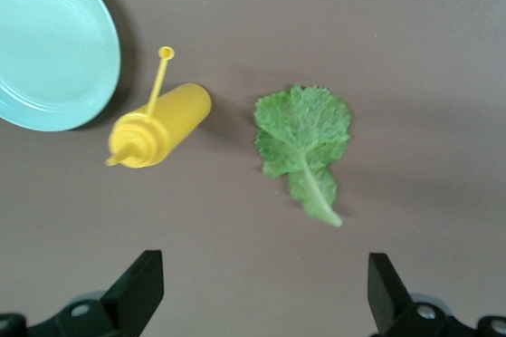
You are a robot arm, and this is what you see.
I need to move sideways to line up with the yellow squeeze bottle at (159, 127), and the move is 9.5 cm left.
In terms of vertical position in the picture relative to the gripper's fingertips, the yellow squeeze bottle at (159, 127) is further up.
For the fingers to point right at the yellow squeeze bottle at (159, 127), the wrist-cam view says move up.
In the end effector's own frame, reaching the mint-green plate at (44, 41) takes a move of 26.9 cm left, 13.7 cm up and 25.2 cm forward.
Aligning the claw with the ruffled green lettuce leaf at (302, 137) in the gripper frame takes 2.5 cm right and 2.7 cm up.
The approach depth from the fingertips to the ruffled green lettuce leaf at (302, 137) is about 24.4 cm.
